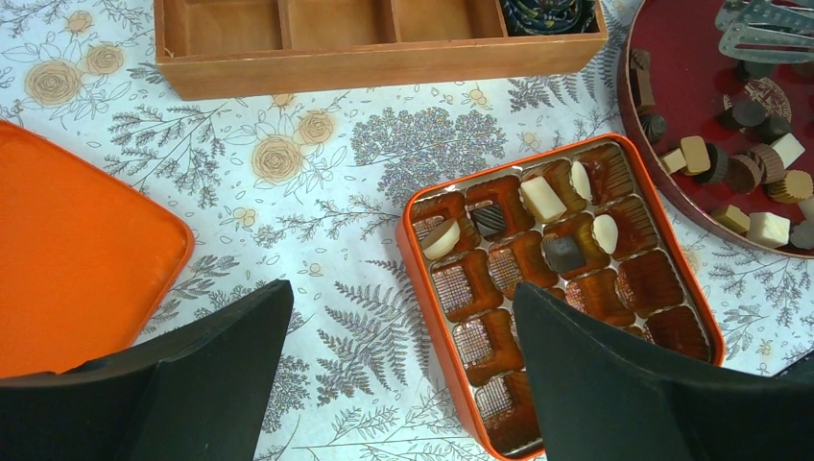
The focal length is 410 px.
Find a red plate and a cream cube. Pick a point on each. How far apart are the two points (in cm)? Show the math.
Red plate: at (674, 31), depth ≈ 39.9 cm
Cream cube: at (770, 226), depth ≈ 34.8 cm
Difference across the image ≈ 19.8 cm
Depth difference = 39.9 − 34.8 = 5.1 cm
Total distance = √(difference across the image² + depth difference²) = √(19.8² + 5.1²) = 20.4 cm
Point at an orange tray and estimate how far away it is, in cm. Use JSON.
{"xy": [94, 245], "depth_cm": 29.5}
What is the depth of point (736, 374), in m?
0.070
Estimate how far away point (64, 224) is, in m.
0.295
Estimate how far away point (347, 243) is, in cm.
32.1
